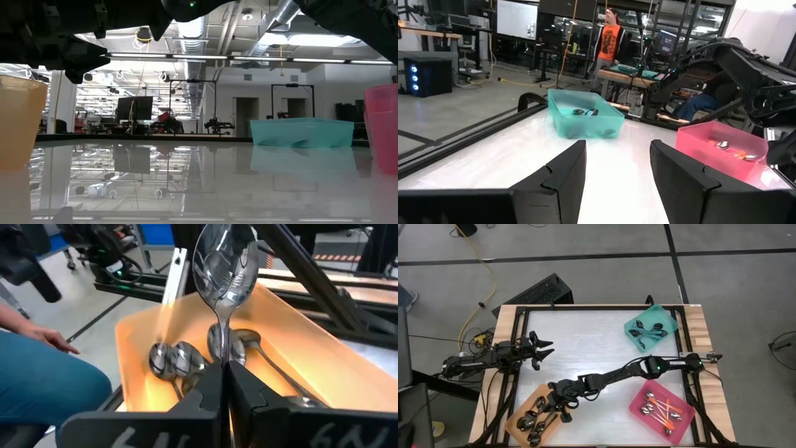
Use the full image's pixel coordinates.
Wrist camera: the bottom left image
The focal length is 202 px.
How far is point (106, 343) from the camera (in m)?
1.504
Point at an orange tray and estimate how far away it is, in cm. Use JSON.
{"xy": [298, 348], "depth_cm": 23.5}
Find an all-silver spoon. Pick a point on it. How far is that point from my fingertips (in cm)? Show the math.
Where the fingertips would meet: at (220, 371), depth ≈ 10.9 cm
All-silver spoon: at (224, 264), depth ≈ 10.6 cm
Forward = object depth - fingertip depth = 10.6 - 10.9 = -0.3 cm
Right of the fingertips ≈ 0.2 cm
Down from the fingertips ≈ -5.6 cm
Total distance = sqrt(forward^2 + right^2 + down^2) = sqrt((-0.3)^2 + 0.2^2 + (-5.6)^2) = 5.6 cm
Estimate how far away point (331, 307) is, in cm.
24.3
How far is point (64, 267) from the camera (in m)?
2.971
